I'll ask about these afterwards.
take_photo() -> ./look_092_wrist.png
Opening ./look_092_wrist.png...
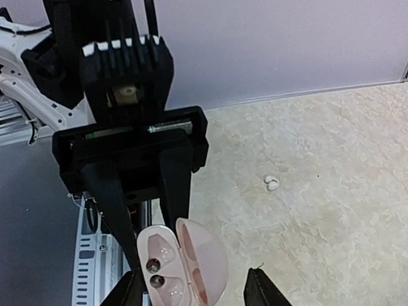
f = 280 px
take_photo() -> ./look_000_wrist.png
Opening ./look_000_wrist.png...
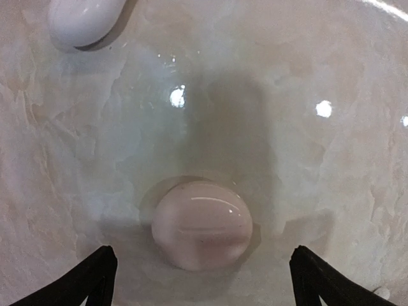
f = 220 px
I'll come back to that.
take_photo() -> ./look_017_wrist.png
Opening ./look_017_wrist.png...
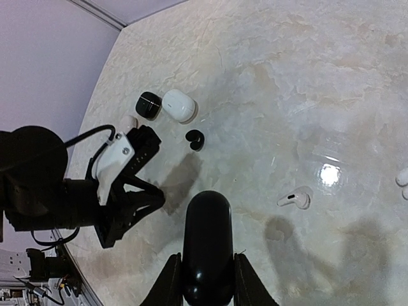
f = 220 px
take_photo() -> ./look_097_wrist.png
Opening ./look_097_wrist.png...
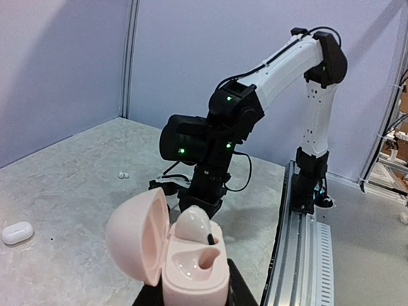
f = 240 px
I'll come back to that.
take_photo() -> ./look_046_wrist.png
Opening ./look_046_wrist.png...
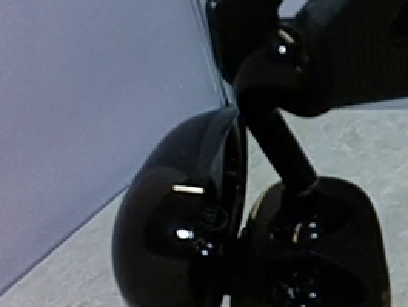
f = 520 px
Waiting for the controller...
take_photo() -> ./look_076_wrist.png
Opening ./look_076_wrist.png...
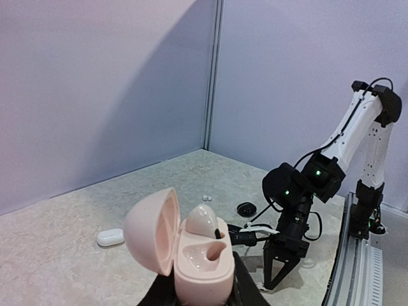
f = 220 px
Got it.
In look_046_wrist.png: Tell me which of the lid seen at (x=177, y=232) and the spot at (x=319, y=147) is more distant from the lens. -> The spot at (x=319, y=147) lies farther out.
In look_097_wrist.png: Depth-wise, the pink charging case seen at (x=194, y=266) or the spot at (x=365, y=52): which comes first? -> The pink charging case seen at (x=194, y=266), it seems.
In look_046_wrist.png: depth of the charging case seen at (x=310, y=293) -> Close to 7.4 cm.
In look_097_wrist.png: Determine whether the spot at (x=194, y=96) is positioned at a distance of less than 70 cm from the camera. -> No.
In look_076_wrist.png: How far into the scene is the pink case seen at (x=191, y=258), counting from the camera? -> About 7.1 cm.
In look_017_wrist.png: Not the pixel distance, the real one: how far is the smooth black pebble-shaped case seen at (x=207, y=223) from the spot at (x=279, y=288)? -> About 16.0 cm apart.
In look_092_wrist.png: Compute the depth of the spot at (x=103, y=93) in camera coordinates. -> The spot at (x=103, y=93) sits about 10.2 cm away.
